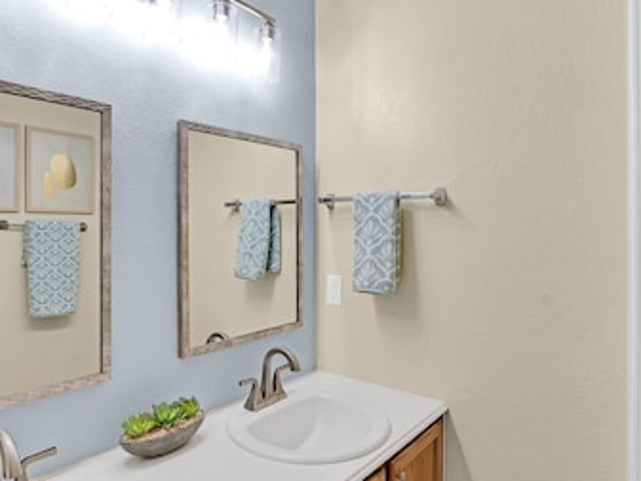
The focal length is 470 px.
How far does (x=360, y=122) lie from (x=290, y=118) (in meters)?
0.27

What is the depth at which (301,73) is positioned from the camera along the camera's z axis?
189cm

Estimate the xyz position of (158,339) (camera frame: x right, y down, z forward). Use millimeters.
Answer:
(-480, 294, 1326)

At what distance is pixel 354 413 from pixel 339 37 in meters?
1.43

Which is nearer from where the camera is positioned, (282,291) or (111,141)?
(111,141)

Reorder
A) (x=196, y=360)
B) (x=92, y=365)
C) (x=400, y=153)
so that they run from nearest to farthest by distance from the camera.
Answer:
1. (x=92, y=365)
2. (x=196, y=360)
3. (x=400, y=153)

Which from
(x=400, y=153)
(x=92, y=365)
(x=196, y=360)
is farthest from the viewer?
(x=400, y=153)

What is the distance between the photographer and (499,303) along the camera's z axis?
1.53 meters

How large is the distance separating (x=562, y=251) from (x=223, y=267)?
3.42ft

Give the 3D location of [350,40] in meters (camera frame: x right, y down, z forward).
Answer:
(0.11, -0.77, 1.87)

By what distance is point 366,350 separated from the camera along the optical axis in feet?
5.89

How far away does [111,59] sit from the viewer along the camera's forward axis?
4.02ft

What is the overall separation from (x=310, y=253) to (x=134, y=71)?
37.6 inches

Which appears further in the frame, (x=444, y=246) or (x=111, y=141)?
(x=444, y=246)

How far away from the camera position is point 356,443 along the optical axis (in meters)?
1.34

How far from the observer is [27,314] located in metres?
1.05

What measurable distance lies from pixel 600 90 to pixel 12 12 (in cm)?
152

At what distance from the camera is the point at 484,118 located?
61.6 inches

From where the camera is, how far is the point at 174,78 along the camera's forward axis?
1387 mm

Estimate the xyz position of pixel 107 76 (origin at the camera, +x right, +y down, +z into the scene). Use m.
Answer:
(-0.57, -0.43, 1.22)

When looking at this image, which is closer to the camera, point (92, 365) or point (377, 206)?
point (92, 365)

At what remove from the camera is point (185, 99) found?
142 cm

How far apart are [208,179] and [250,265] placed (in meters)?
0.34
